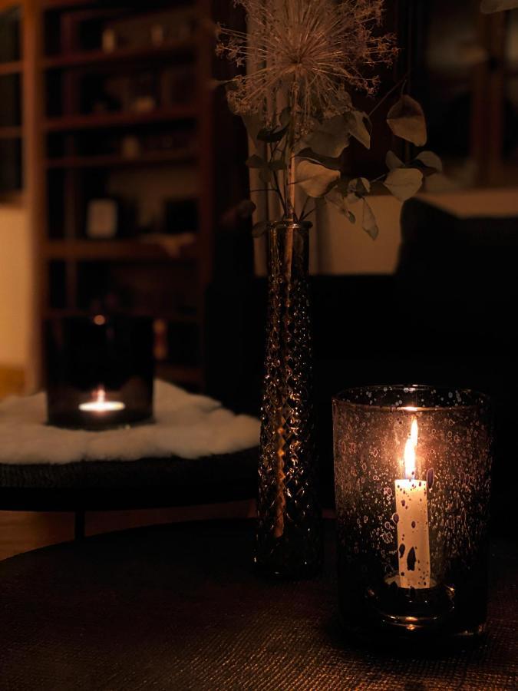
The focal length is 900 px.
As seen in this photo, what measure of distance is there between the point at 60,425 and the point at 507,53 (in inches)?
119

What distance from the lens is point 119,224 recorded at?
4.67 meters

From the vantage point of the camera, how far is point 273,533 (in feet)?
2.39

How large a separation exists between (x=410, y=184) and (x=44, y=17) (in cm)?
424

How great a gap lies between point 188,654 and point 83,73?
439 cm

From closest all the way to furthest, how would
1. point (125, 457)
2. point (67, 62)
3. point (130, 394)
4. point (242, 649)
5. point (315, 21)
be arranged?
point (242, 649) < point (315, 21) < point (125, 457) < point (130, 394) < point (67, 62)

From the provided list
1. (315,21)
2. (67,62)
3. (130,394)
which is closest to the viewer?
(315,21)

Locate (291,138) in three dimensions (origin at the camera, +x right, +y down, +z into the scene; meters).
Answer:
(0.03, -0.17, 0.75)

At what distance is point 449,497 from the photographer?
2.02 ft

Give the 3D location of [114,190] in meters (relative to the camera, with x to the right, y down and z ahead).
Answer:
(-0.77, -0.83, 4.81)

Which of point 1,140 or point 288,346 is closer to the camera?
point 288,346

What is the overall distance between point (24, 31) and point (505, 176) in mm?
2580

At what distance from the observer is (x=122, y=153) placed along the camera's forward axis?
4.60m

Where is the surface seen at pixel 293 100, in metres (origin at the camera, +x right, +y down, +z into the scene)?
(0.03, -0.20, 0.74)

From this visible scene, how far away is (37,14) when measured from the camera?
14.8 ft

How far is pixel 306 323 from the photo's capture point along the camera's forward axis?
75 centimetres

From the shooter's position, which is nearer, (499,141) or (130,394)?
(130,394)

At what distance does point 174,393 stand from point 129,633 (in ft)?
2.51

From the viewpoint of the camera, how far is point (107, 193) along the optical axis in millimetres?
4809

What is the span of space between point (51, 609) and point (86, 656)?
3.4 inches

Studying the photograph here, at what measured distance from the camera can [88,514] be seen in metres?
2.13

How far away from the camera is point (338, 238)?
1817 mm

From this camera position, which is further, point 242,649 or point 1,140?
point 1,140
